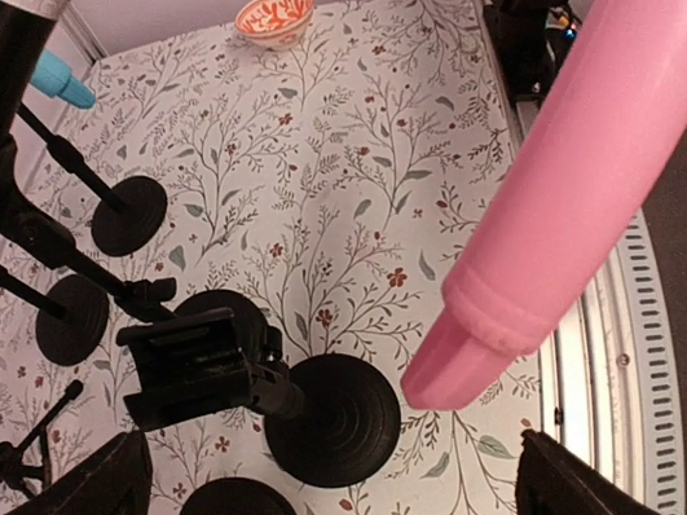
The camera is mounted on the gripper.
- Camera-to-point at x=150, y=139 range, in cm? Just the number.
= 55.7
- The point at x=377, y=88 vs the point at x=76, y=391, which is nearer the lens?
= point at x=76, y=391
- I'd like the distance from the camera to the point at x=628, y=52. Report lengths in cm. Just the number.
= 7.1
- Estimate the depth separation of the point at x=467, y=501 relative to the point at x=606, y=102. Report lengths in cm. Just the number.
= 22.0
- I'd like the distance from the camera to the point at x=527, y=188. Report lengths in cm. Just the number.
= 9.2
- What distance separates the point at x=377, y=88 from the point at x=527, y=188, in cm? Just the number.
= 45.9
